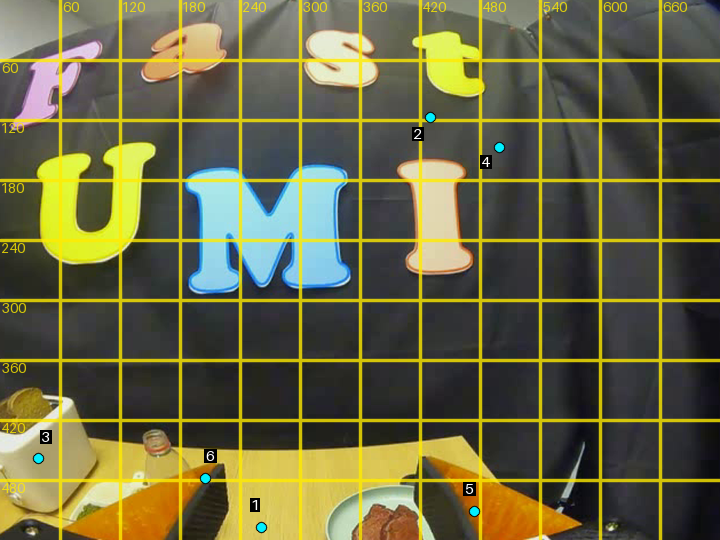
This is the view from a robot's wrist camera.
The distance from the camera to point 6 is 10.9 centimetres.
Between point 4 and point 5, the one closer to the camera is point 5.
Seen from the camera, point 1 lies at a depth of 36.8 centimetres.
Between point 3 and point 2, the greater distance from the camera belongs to point 2.
